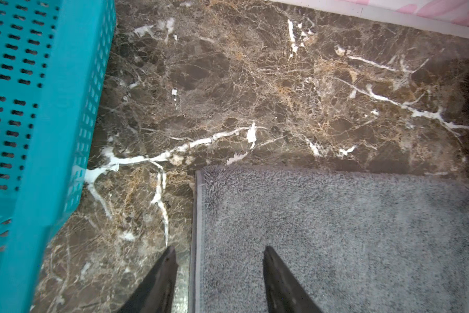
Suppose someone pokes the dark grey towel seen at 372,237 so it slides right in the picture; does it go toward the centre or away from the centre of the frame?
Away from the centre.
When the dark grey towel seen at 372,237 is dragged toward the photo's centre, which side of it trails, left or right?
Right.
